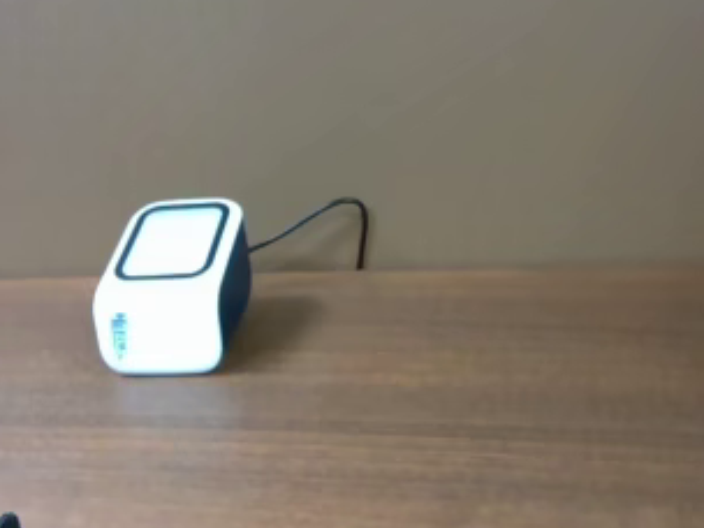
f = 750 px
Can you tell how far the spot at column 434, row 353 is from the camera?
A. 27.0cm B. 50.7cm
B
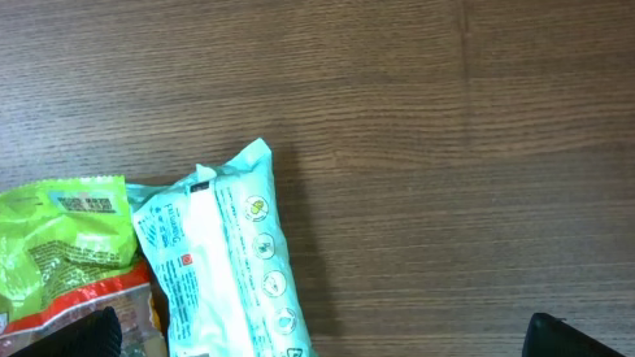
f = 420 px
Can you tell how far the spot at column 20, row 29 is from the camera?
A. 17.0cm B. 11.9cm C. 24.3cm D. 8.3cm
C
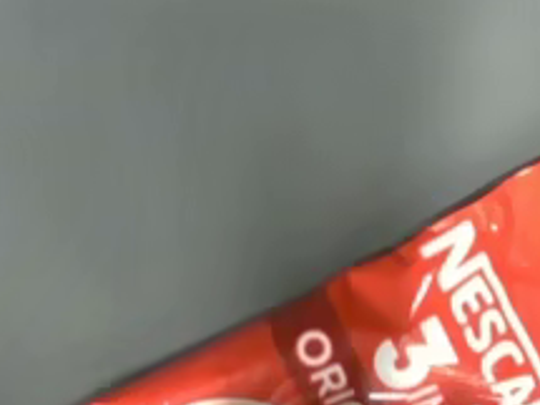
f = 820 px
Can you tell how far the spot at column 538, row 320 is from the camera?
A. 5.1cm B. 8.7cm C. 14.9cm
B
